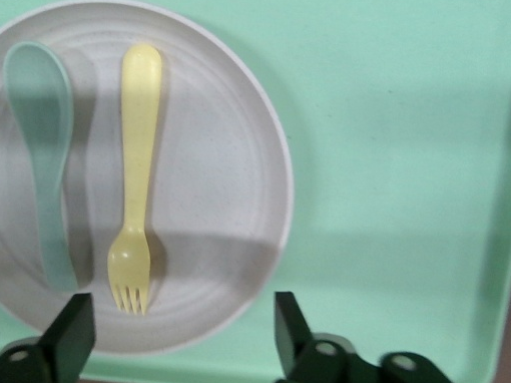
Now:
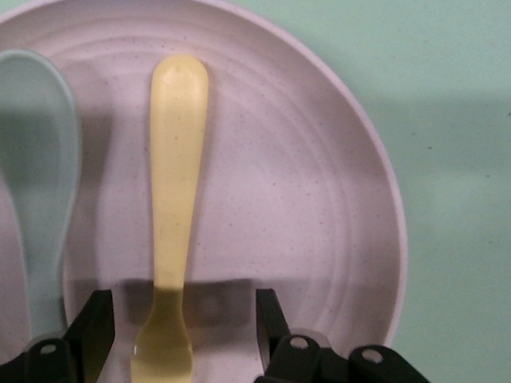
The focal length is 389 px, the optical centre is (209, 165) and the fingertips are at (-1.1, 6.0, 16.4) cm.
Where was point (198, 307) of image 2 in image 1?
[156, 225]
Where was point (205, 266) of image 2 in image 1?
[162, 197]
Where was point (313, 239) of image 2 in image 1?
[239, 180]
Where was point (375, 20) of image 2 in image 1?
[287, 19]
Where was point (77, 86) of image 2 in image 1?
[72, 66]
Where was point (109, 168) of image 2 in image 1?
[94, 126]
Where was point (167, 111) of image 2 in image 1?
[132, 85]
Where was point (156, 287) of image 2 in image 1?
[126, 210]
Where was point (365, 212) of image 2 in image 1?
[272, 161]
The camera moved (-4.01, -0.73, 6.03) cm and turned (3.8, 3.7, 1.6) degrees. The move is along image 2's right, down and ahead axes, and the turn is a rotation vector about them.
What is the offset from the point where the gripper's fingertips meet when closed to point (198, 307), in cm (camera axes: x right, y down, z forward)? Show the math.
In image 1: (156, 225)
Lens distortion: small
Without the rotation = (156, 225) rotated by (-3.8, -3.7, -1.6) degrees = (131, 254)
Disparity in x = 131 - 198 = -67 px
Pixels from centre = 131 - 209 = -78 px
Depth = (focal length * move right - pixels from centre * move ahead) / disparity = (389 * (-4.01) - (-78) * 6.03) / (-67) = (-1559.89 - (-470.34)) / (-67) = -1089.55 / (-67) = 16.3 cm
Right of the camera = (x - centre x) * depth / focal length = (198 - 209) * 16.3 / 389 = -0.5 cm
Down from the camera = (y - centre y) * depth / focal length = (307 - 165) * 16.3 / 389 = 6.0 cm
From the fingertips = (right, down, depth) - fingertips = (-0.5, 6.0, 16.3) - (-1.1, 6.0, 16.4) = (0.6, 0.0, -0.1) cm
Between the fingers? yes
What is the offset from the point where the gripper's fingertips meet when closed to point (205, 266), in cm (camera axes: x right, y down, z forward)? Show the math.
In image 1: (162, 197)
Lens distortion: small
Without the rotation = (162, 197) rotated by (-3.8, -3.7, -1.6) degrees = (137, 225)
Disparity in x = 137 - 205 = -68 px
Pixels from centre = 137 - 209 = -72 px
Depth = (focal length * move right - pixels from centre * move ahead) / disparity = (389 * (-4.01) - (-72) * 6.03) / (-68) = (-1559.89 - (-434.16)) / (-68) = -1125.73 / (-68) = 16.6 cm
Right of the camera = (x - centre x) * depth / focal length = (205 - 209) * 16.6 / 389 = -0.2 cm
Down from the camera = (y - centre y) * depth / focal length = (266 - 165) * 16.6 / 389 = 4.3 cm
From the fingertips = (right, down, depth) - fingertips = (-0.2, 4.3, 16.6) - (-1.1, 6.0, 16.4) = (0.9, -1.7, 0.2) cm
Between the fingers? maybe
